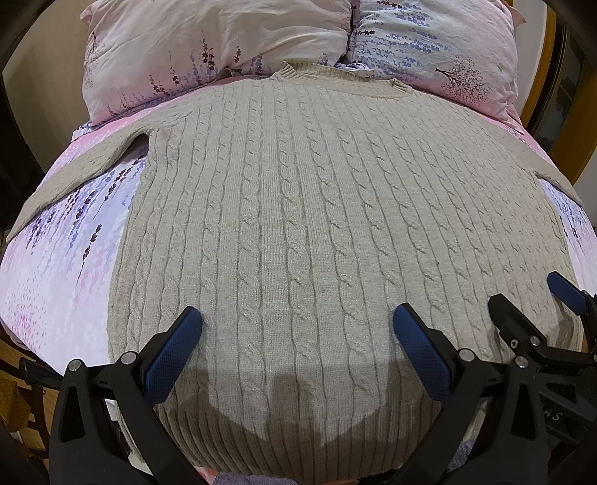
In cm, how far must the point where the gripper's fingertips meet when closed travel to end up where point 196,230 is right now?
7.6

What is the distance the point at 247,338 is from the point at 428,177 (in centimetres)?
18.0

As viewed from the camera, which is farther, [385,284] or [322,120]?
[322,120]

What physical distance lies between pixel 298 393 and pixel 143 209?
16.0cm

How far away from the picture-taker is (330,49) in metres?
0.275

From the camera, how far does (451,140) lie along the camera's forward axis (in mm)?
211

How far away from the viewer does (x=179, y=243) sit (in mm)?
129

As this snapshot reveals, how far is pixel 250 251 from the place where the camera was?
0.127m

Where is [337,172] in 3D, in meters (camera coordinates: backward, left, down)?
(-0.162, -0.029, -0.052)

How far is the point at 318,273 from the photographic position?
120mm

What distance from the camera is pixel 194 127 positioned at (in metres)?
0.200

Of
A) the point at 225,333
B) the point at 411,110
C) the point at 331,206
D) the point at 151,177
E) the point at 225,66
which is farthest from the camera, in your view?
the point at 225,66

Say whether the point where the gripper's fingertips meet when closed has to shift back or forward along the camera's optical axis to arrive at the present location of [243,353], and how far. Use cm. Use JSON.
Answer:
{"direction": "back", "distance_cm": 3.2}

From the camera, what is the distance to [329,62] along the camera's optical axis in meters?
0.294

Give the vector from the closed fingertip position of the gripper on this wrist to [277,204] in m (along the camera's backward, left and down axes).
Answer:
(-0.014, 0.013, -0.060)

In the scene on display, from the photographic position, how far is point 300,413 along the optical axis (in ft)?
0.274

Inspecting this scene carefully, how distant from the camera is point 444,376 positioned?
0.182 ft

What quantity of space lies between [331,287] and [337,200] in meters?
0.059

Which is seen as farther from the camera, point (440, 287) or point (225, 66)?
point (225, 66)

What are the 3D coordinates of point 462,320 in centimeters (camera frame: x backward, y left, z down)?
(-10.1, -9.4, 4.3)

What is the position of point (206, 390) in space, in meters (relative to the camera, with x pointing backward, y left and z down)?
(-0.087, 0.043, 0.070)

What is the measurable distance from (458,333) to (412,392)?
41 mm

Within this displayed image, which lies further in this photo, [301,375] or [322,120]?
[322,120]

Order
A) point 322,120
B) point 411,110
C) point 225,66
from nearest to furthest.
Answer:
point 322,120, point 411,110, point 225,66

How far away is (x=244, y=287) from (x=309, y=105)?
217mm

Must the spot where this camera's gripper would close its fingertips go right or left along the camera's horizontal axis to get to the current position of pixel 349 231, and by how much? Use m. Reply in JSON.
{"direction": "right", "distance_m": 0.031}

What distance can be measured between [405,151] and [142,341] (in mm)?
245
